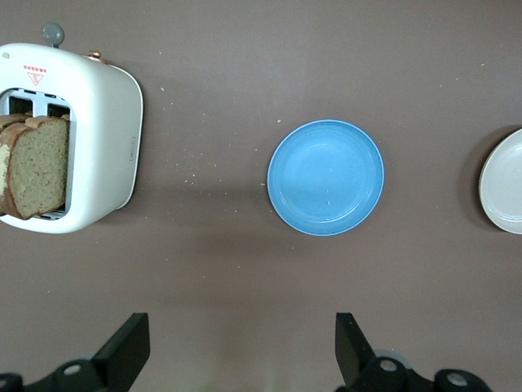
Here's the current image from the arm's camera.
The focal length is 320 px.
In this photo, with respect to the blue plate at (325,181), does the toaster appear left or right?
Left.
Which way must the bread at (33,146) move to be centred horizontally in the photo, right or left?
Right.
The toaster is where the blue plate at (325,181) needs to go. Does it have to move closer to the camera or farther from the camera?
Closer.
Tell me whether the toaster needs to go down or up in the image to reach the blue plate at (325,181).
Down.
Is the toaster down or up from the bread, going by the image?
Up.
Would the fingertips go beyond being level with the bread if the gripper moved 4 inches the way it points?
No.
